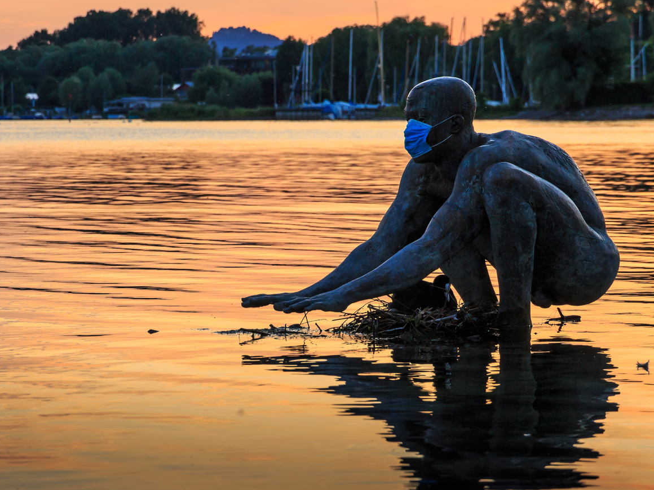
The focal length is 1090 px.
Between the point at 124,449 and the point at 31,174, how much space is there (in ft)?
85.5

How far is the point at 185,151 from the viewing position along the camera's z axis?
154ft

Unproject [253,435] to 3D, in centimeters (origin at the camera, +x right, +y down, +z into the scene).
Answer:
(-33, 85, 484)

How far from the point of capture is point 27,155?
44.7 m

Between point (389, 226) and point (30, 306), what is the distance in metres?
3.14

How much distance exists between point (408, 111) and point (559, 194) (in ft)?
3.36

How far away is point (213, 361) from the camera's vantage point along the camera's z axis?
255 inches

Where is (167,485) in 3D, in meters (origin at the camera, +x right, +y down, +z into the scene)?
(-0.60, 0.91, 4.13)

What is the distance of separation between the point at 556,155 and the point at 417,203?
0.92 meters

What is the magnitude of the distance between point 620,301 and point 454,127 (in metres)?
3.07

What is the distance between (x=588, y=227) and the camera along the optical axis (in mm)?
6756

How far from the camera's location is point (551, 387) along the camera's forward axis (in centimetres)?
584

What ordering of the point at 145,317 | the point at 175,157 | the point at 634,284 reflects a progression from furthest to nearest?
the point at 175,157
the point at 634,284
the point at 145,317

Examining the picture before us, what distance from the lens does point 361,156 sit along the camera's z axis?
40.7 meters

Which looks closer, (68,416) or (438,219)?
(68,416)

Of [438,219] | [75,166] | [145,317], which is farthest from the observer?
[75,166]

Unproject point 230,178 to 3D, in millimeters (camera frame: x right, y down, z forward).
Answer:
(-2360, -1627, 26629)

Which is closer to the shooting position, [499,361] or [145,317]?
[499,361]

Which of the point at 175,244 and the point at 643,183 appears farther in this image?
the point at 643,183

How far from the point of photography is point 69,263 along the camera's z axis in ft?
36.6

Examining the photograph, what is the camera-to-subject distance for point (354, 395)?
5.64 m

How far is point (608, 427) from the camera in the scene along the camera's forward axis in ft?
16.6

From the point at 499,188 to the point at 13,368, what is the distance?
9.82ft
